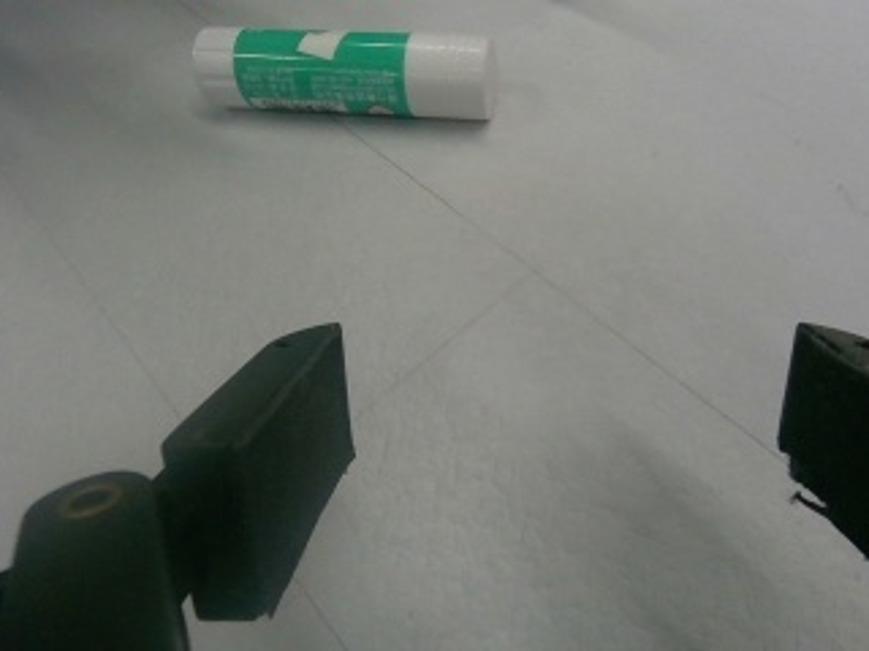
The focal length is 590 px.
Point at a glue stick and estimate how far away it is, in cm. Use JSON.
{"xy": [359, 74], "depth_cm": 18.5}
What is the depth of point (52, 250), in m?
0.175
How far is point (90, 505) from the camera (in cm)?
6.0
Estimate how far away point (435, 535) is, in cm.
12.8
